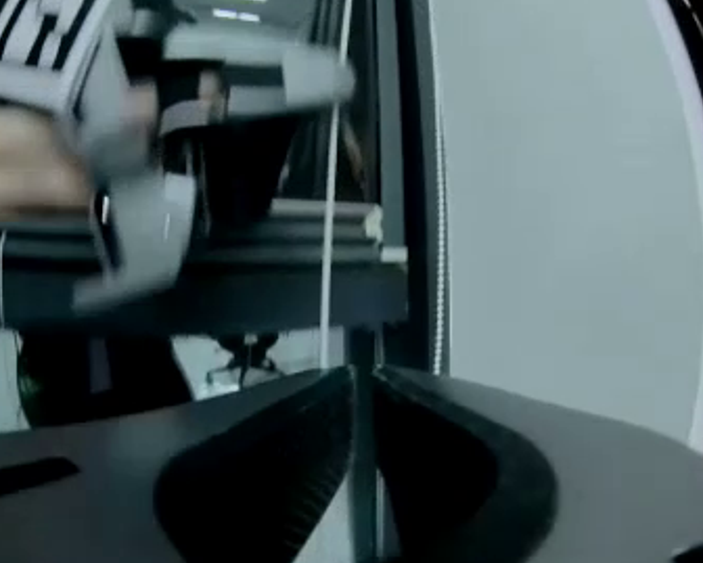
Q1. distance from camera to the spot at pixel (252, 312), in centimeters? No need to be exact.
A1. 32 centimeters.

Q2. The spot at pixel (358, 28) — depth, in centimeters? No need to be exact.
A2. 34 centimeters.

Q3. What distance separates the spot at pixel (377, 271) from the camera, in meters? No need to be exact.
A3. 0.36 meters.

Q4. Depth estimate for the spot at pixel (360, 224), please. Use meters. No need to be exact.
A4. 0.34 meters.

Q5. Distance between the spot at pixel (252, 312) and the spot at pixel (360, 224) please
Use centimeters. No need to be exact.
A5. 15 centimeters.

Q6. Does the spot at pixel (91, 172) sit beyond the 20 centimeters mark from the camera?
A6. No.

